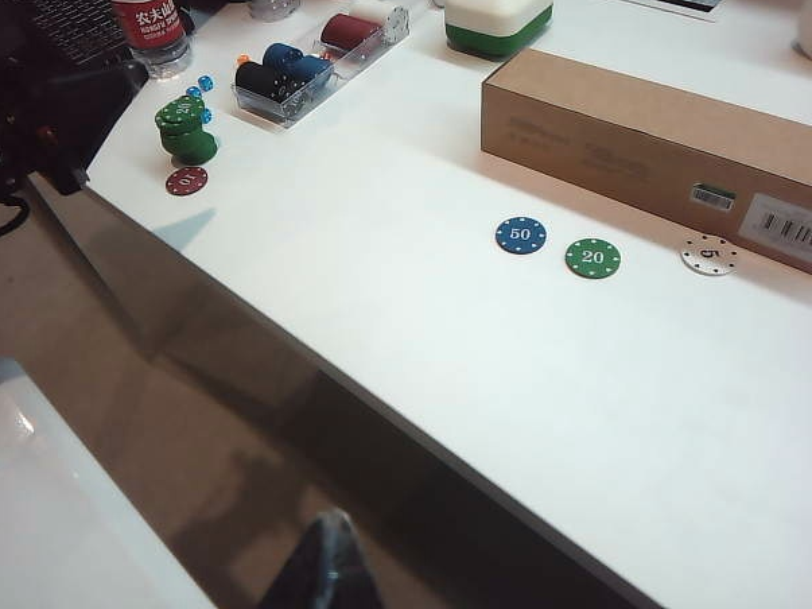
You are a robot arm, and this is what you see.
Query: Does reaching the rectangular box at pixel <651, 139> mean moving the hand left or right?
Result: Compared with the jaws, the rectangular box at pixel <651, 139> is off to the right.
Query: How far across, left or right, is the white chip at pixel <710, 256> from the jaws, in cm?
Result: Lining my fingers up with the white chip at pixel <710, 256> takes a sideways move of 23.1 cm to the right.
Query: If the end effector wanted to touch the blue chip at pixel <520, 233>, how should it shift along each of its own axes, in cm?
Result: Using the gripper's own axes, the move from the fingertips to the blue chip at pixel <520, 233> is 10.4 cm to the right, 13.5 cm down and 36.7 cm forward.
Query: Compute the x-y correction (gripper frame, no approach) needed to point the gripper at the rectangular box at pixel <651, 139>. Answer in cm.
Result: The in-plane displacement from the gripper axis to the rectangular box at pixel <651, 139> amounts to 18.7 cm to the right and 5.9 cm down.
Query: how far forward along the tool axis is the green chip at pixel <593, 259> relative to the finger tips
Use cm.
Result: Only counting the approach direction, the green chip at pixel <593, 259> is forward of the fingertip plane by 33.5 cm.
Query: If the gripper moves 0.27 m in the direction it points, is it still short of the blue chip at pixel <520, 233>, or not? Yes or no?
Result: Yes
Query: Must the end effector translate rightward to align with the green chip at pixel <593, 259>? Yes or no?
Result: Yes
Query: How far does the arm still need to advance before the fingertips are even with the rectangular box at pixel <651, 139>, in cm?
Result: The along-axis distance from the fingertips to the rectangular box at pixel <651, 139> works out to 36.6 cm.
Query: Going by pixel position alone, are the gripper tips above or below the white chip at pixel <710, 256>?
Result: In the photo, the gripper tips are below the white chip at pixel <710, 256>.
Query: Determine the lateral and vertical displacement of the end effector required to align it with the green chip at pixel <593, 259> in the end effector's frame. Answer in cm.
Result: The alignment correction needed for the green chip at pixel <593, 259> in the tool frame is 15.2 cm to the right and 13.9 cm down.
